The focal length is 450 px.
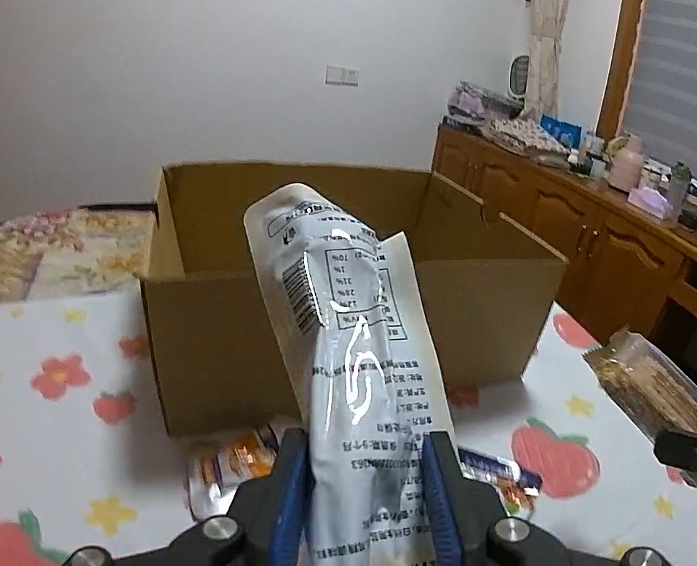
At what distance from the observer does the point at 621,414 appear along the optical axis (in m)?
0.35

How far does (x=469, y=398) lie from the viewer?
13.73 inches

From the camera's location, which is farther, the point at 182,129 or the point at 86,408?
the point at 182,129

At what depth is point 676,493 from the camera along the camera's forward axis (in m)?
0.26

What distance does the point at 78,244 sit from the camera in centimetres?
104.7

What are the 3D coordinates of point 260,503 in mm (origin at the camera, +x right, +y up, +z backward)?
(-20, -47, -88)

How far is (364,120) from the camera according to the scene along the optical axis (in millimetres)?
2182

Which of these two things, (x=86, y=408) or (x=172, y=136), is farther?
(x=172, y=136)

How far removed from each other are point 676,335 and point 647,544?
1.40 m

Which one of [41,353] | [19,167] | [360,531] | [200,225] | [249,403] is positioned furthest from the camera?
[19,167]

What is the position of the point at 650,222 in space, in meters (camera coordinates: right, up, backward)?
(0.968, 0.220, -1.202)

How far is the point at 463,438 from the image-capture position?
0.31 metres

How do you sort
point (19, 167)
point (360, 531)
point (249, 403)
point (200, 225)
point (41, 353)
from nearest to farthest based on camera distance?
1. point (360, 531)
2. point (249, 403)
3. point (41, 353)
4. point (200, 225)
5. point (19, 167)

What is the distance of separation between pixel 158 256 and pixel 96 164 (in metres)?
1.93

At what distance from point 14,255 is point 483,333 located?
3.647 feet

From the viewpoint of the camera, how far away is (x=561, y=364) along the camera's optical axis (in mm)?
407

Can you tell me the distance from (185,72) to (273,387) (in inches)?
75.74

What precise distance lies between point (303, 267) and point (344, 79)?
2.15 meters

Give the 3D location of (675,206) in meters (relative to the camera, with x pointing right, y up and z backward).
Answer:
(1.219, 0.325, -1.338)

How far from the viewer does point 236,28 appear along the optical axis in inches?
68.26

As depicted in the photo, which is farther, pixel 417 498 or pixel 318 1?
pixel 318 1

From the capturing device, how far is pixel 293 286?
0.444 ft

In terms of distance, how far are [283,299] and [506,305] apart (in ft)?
0.74
